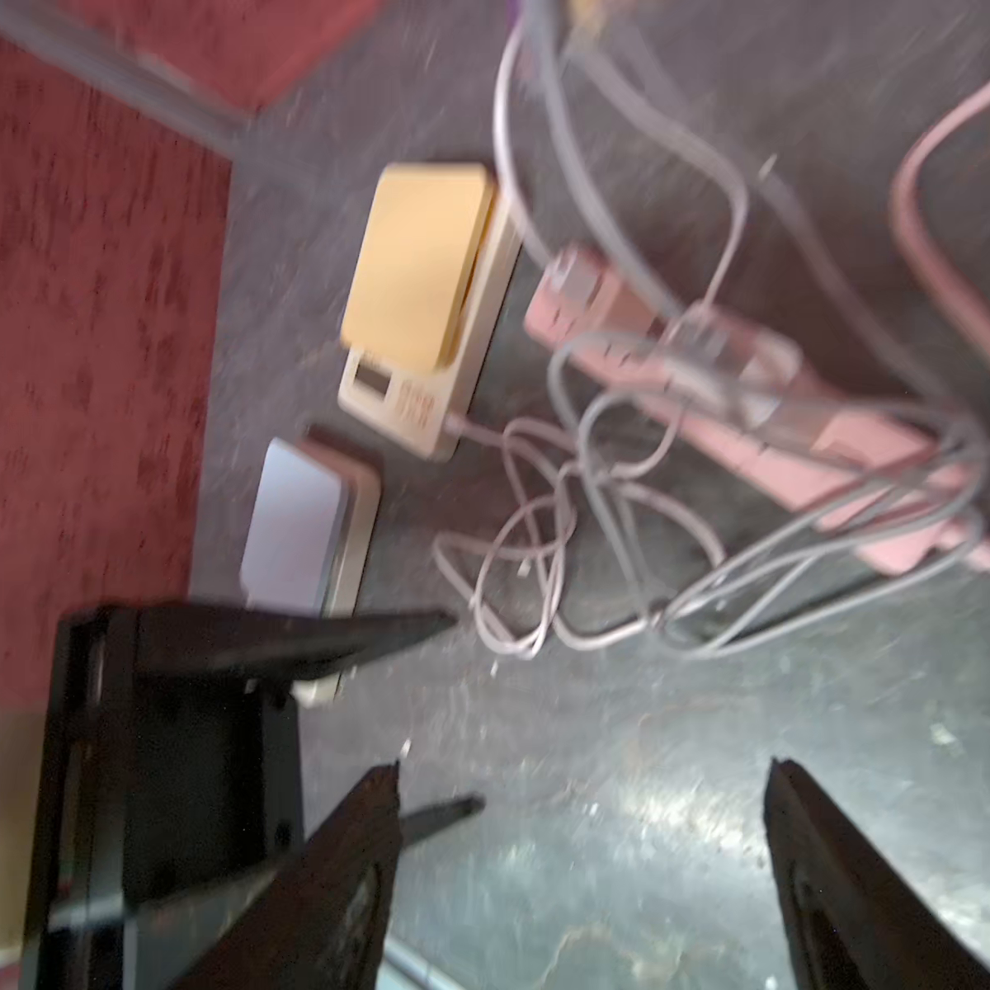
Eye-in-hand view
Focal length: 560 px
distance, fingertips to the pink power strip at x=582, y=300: 0.183m
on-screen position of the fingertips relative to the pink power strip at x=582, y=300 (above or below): below
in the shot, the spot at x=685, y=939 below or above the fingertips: below
